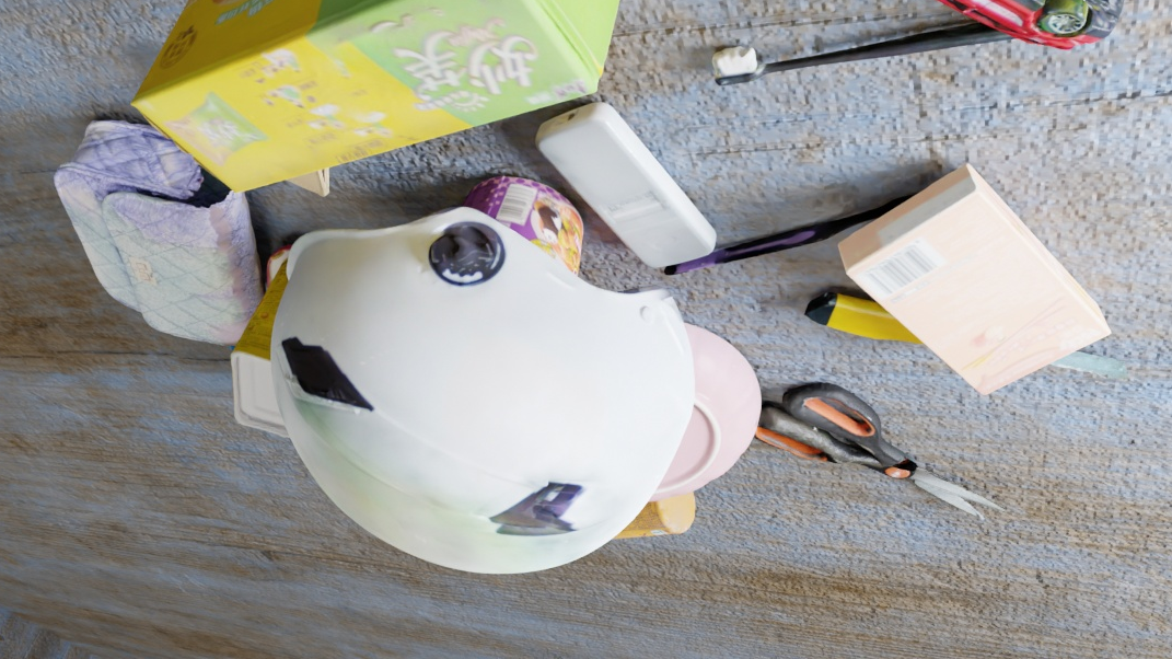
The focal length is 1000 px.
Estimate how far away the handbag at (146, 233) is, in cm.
76.8
